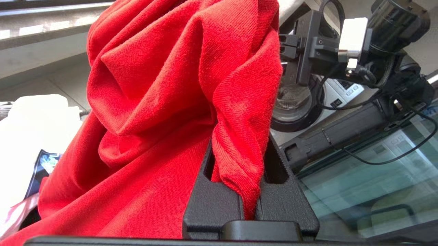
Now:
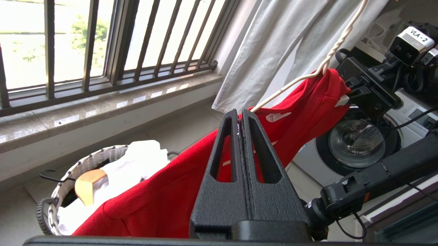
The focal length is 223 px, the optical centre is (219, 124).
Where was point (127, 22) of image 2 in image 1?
out of view
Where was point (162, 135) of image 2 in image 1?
[74, 83]
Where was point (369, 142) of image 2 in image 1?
[296, 97]
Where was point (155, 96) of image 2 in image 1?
[57, 28]
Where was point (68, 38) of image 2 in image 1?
out of view
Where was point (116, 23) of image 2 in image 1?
out of view
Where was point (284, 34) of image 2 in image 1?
out of view
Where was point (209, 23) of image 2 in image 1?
out of view
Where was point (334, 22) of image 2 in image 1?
out of view
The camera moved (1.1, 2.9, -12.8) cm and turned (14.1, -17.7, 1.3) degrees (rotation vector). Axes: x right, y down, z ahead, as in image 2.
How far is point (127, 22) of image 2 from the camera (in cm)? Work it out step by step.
In image 1: out of view, so can't triangulate
Estimated depth ≈ 86.1 cm
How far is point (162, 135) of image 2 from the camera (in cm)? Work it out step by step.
In image 1: (74, 83)
Lens distortion: small
With the camera's turn undone = (74, 83) rotated by (-14.1, 17.7, -1.3) degrees = (159, 143)
Disparity in y = 143 − 135 = 8 px, too small to triangulate
Estimated depth ≈ 136.6 cm
